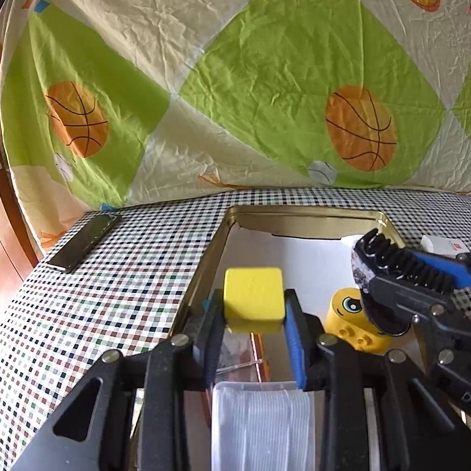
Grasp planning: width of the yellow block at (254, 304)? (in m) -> It's about 0.028m across.
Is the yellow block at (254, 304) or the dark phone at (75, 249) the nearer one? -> The yellow block is nearer the lens.
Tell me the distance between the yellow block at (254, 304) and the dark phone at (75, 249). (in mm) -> Looks like 340mm.
